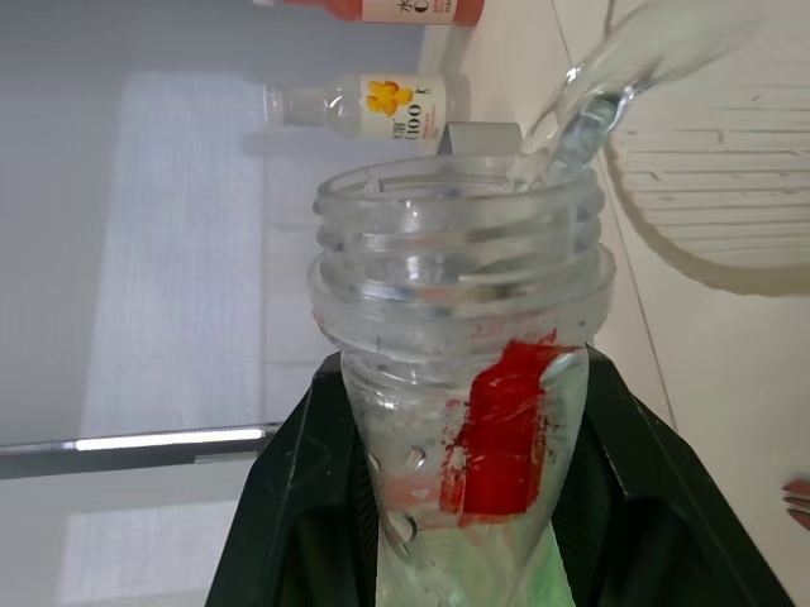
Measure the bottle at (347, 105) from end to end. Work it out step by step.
Physical size ≈ 19.0 cm
Endpoints: (266, 103), (467, 108)
Size in the image = √((467 - 266)² + (108 - 103)²) = 201 px
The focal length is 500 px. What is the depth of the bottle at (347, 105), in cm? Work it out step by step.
Depth = focal length · physical size / size in the image = 500 · 19.0 / 201 = 47.3 cm
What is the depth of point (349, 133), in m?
0.485
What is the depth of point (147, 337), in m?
0.677
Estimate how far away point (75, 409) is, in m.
0.647
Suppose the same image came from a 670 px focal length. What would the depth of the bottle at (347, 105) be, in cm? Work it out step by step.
Depth = focal length · physical size / size in the image = 670 · 19.0 / 201 = 63.3 cm
